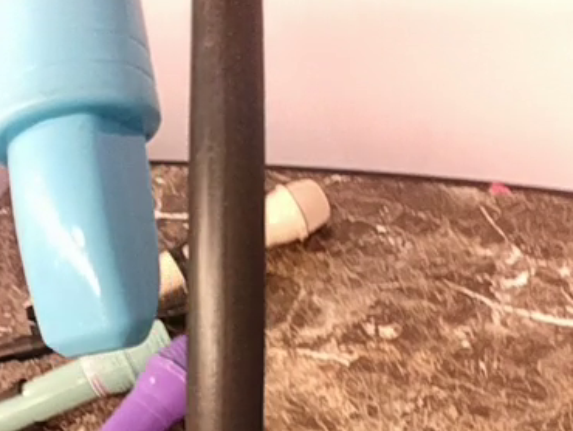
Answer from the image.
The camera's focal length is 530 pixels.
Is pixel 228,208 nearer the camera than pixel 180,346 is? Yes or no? Yes.
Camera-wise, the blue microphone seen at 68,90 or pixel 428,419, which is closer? The blue microphone seen at 68,90.
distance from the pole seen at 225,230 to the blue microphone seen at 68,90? Approx. 3.1 centimetres.
